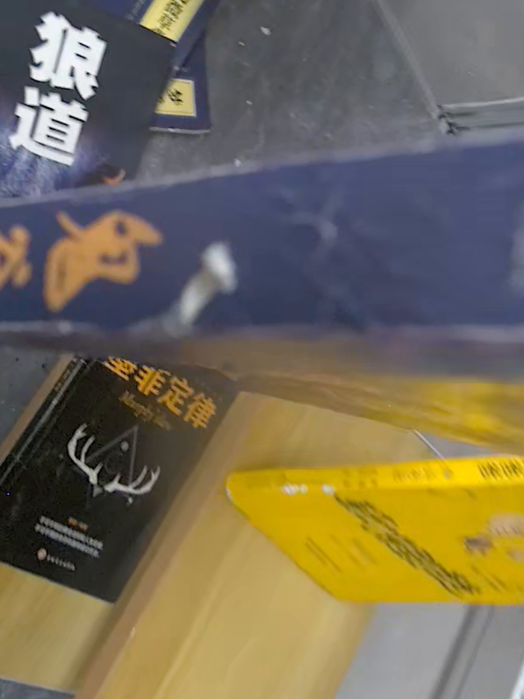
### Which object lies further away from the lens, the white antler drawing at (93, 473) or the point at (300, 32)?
That's the point at (300, 32).

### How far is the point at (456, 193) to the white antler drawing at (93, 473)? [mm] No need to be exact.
442mm

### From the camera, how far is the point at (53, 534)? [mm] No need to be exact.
Maybe 432mm.

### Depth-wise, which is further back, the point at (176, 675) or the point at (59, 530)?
Probably the point at (59, 530).

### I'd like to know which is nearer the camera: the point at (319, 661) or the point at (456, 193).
The point at (456, 193) is in front.

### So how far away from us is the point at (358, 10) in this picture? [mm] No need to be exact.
Roughly 632mm from the viewpoint.

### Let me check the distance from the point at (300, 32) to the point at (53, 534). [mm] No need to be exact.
About 511mm, straight-line.

